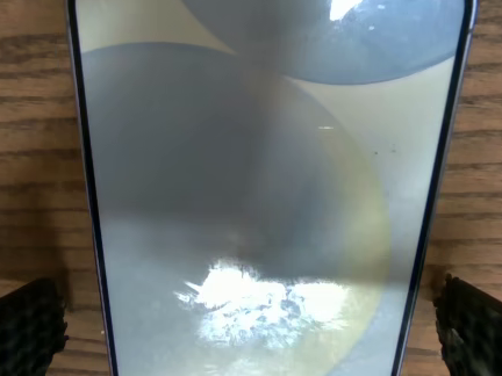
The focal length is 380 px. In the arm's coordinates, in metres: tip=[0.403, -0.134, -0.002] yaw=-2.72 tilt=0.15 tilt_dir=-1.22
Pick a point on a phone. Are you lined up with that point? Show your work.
Phone: pixel (267, 69)
Going straight down, the gripper lands at: (237, 300)
Offset right in the picture ≈ 0.005 m
Offset up in the picture ≈ 0.057 m
Picture right, in the arm's axes = (cos(yaw), sin(yaw)) = (cos(-2.72), sin(-2.72)) = (-0.912, -0.409)
Picture up, in the arm's axes = (-sin(yaw), cos(yaw)) = (0.409, -0.912)
Move = offset right × picture right + offset up × picture up = 0.005 × (-0.912, -0.409) + 0.057 × (0.409, -0.912) = (0.019, -0.054) m
Target = tip + move = (0.403, -0.134) + (0.019, -0.054) = (0.422, -0.188) m
Distance to move = √(0.019² + (-0.054)²) = 0.057 m
Lined up (within 0.02 m)? 0.057 ≥ 0.02, so no
